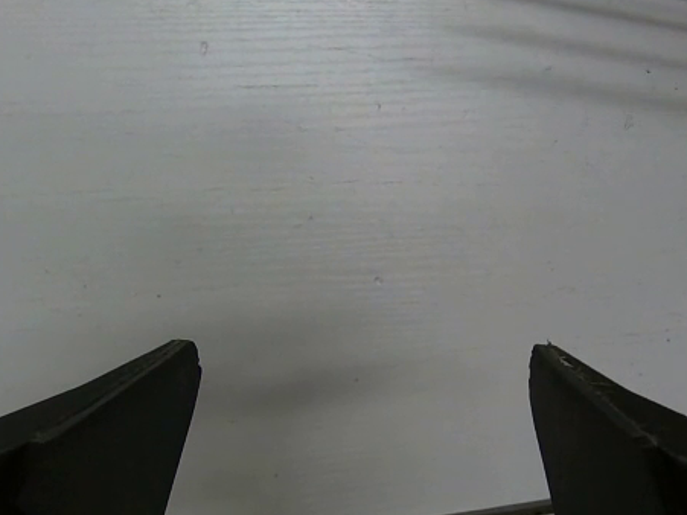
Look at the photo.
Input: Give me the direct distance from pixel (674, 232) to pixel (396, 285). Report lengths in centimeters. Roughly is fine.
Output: about 15 centimeters
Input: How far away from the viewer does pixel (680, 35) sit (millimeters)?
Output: about 280 millimeters
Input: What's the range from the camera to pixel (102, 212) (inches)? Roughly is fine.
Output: about 10 inches
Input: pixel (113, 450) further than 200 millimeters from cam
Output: no
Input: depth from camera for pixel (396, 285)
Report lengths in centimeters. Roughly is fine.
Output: about 28 centimeters
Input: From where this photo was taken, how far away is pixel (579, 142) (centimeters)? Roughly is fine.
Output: about 28 centimeters
